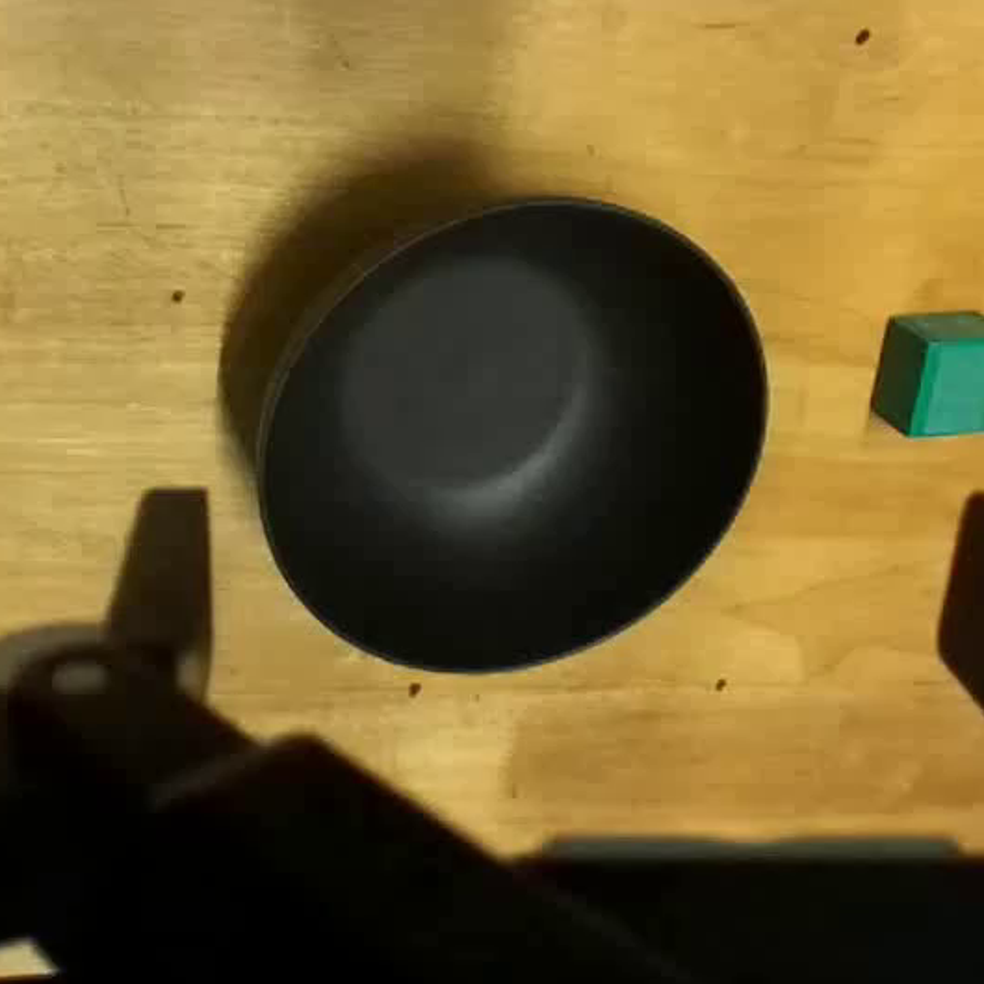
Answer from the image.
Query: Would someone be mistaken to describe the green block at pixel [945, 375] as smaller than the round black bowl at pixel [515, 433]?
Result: no
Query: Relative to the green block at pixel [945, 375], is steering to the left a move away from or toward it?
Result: away from
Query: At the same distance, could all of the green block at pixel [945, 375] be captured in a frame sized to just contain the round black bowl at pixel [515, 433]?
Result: yes
